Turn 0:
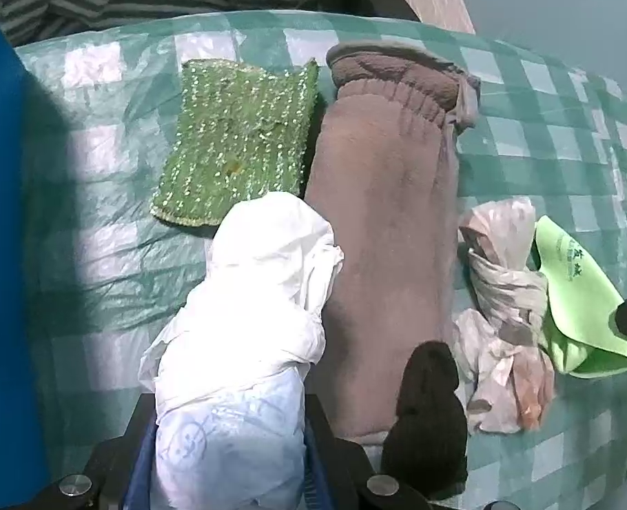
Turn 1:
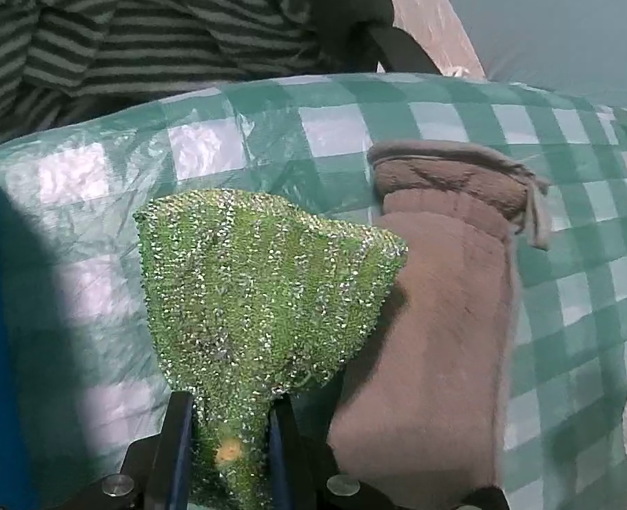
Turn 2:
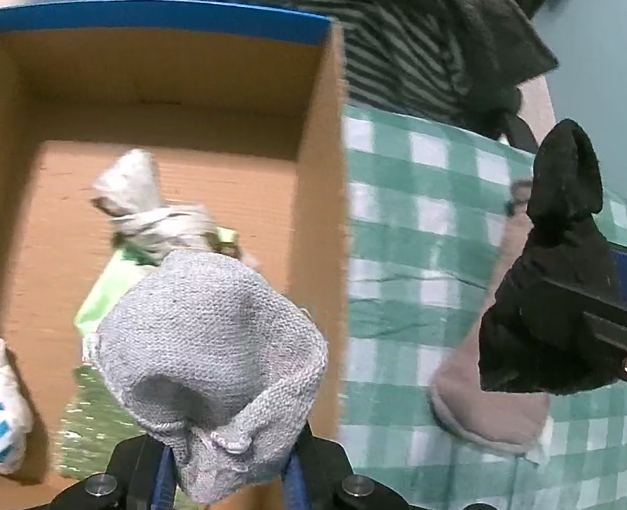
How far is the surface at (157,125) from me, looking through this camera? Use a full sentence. The surface at (157,125) sits 297 mm from the camera.
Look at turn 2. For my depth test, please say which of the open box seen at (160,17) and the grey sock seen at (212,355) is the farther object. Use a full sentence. Of the open box seen at (160,17) and the grey sock seen at (212,355), the one with the larger depth is the open box.
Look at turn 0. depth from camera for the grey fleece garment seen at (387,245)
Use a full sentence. The camera is separated from the grey fleece garment seen at (387,245) by 202 mm.
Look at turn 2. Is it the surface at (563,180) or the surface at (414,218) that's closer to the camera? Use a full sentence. Depth-wise, of the surface at (563,180) and the surface at (414,218), the nearer is the surface at (563,180).
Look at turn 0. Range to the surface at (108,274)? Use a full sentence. The surface at (108,274) appears at a camera distance of 199 mm.
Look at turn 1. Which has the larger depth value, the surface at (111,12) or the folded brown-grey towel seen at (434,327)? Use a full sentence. Measured from the camera, the farther of the surface at (111,12) and the folded brown-grey towel seen at (434,327) is the surface at (111,12).
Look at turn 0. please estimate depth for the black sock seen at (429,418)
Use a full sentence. The black sock seen at (429,418) appears at a camera distance of 190 mm.
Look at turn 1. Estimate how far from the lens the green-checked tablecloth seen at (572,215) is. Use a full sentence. The depth of the green-checked tablecloth seen at (572,215) is 260 mm.
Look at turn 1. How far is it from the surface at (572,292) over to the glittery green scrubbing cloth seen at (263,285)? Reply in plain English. Straight-line distance, the surface at (572,292) to the glittery green scrubbing cloth seen at (263,285): 230 mm.
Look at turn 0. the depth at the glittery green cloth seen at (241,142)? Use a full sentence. The estimated depth of the glittery green cloth seen at (241,142) from the camera is 211 mm.
